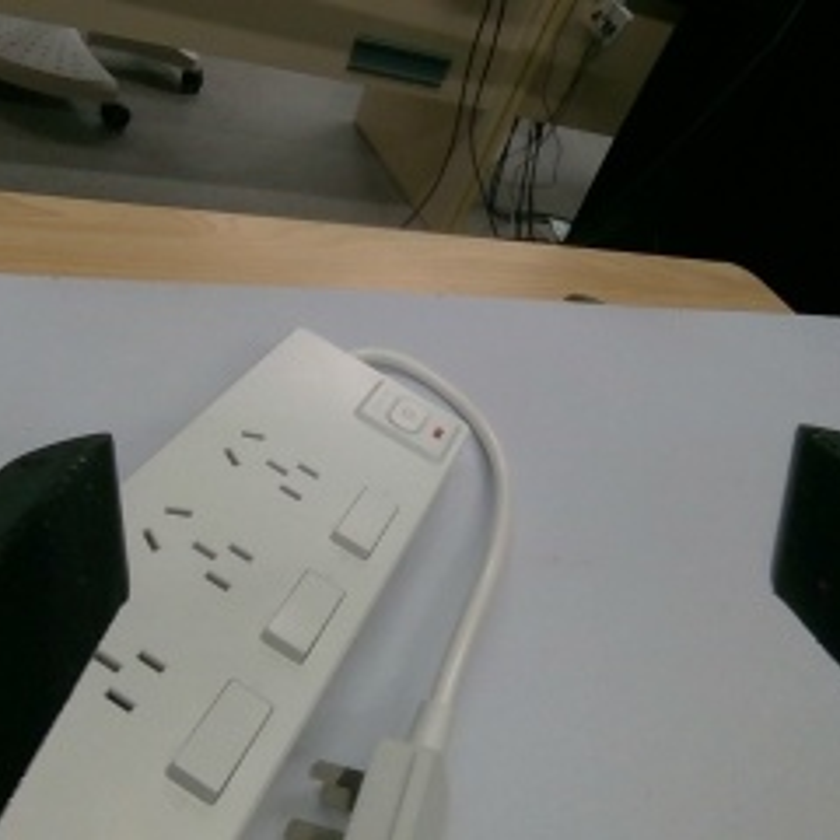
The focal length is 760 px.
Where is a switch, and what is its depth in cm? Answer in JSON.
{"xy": [229, 726], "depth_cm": 19.1}
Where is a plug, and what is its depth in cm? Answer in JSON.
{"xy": [393, 796], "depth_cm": 18.4}
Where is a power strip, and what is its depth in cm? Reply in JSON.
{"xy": [274, 502], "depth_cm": 24.9}
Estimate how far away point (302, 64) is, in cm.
139.6
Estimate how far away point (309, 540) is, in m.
0.243
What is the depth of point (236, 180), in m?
1.710
